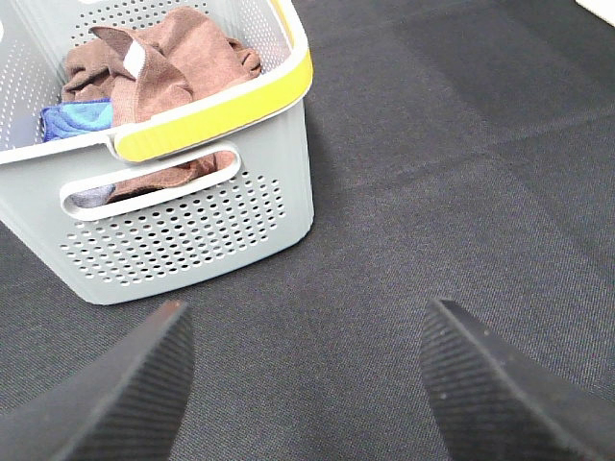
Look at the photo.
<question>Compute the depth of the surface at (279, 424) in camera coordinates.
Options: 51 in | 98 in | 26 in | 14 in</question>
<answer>14 in</answer>
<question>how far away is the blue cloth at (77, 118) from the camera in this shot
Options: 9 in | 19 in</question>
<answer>19 in</answer>
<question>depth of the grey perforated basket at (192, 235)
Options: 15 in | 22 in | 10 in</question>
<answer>15 in</answer>
